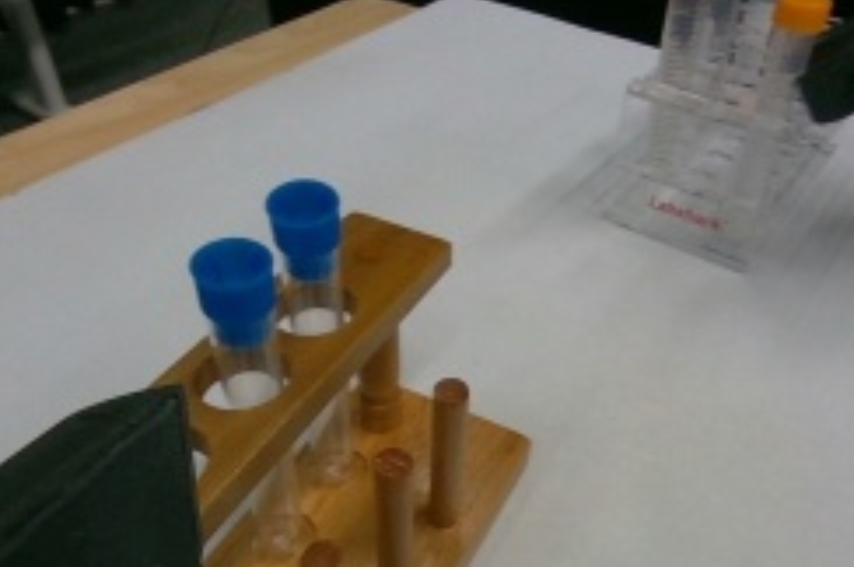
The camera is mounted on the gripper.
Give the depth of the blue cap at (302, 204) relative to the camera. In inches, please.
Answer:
About 6.7 inches
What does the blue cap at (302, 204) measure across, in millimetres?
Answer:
About 15 millimetres
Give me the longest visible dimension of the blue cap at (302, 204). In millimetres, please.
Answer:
About 22 millimetres
